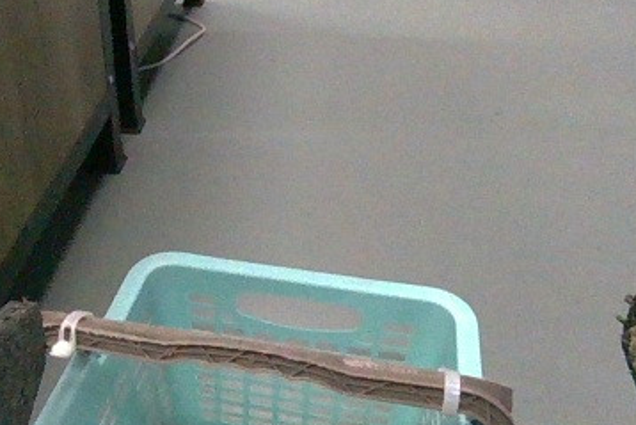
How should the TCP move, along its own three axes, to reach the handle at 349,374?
Right 3.8 cm; down 20.4 cm; forward 18.2 cm.
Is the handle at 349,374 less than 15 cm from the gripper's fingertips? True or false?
False.
